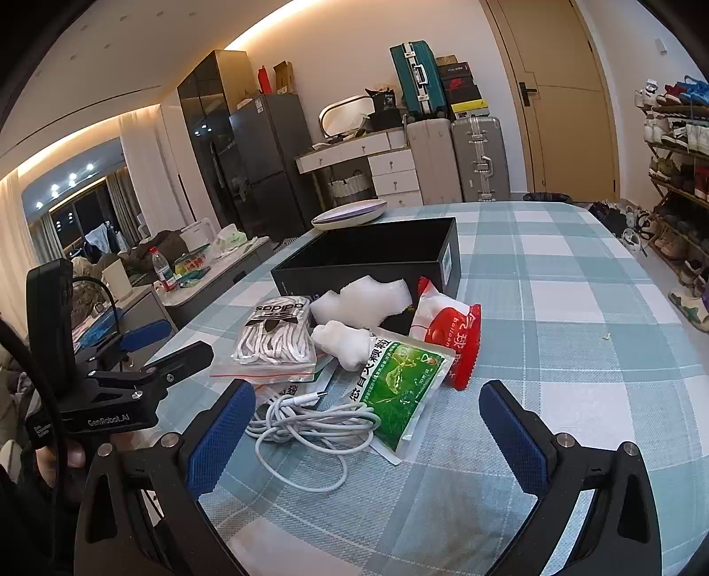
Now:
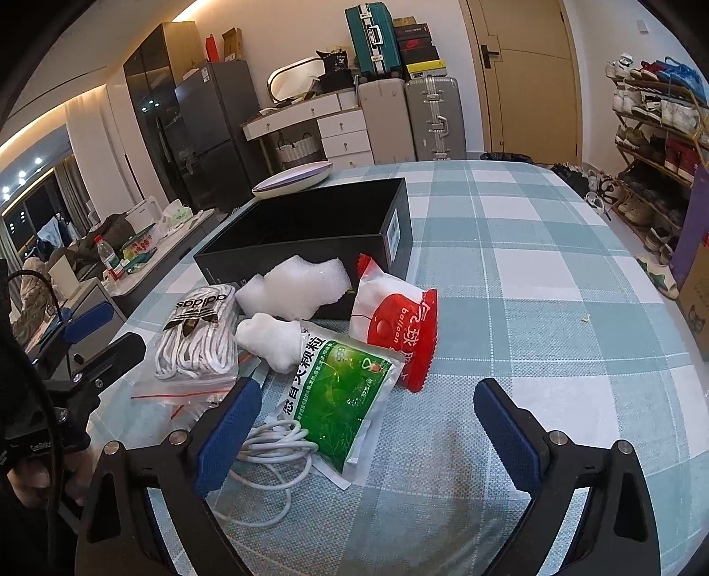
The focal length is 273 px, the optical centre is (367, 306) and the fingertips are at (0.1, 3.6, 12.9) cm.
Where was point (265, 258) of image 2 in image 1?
[340, 276]
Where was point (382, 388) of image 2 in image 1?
[436, 377]
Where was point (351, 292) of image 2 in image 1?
[411, 308]
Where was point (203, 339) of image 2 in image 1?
[285, 335]
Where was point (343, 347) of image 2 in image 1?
[406, 346]
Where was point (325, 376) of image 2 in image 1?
[389, 368]
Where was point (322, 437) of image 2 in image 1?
[383, 418]
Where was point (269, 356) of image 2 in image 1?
[340, 355]
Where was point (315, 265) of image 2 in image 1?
[383, 284]
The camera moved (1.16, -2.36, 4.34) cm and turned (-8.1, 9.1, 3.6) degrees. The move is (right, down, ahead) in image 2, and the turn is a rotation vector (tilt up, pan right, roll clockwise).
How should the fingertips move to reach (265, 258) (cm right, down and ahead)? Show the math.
Same point in image 1: (340, 276)
Lens distortion: too large to triangulate
Depth ~ 21.0 cm
Right of the camera ~ -8.3 cm
Down from the camera ~ -4.0 cm
From the fingertips = (right, down, depth) - fingertips = (-8.3, -4.0, 21.0) - (0.1, 3.6, 12.9) = (-8.4, -7.6, 8.1) cm
Between the fingers? no
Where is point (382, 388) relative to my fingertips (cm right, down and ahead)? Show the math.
Same point in image 1: (436, 377)
Lens distortion: small
Without the rotation = (436, 377) rotated by (8.1, -9.1, -3.6) degrees = (393, 333)
Disparity in y = 333 - 388 = -55 px
Pixels from centre = 333 - 306 = 27 px
Depth = (focal length * move down - pixels from centre * move ahead) / disparity = (273 * (-2.36) - 27 * 4.34) / (-55) = (-644.28 - 117.18) / (-55) = -761.46 / (-55) = 13.8 cm
Right of the camera ~ 0.8 cm
Down from the camera ~ 4.3 cm
From the fingertips = (right, down, depth) - fingertips = (0.8, 4.3, 13.8) - (0.1, 3.6, 12.9) = (0.7, 0.7, 0.9) cm
Between the fingers? maybe
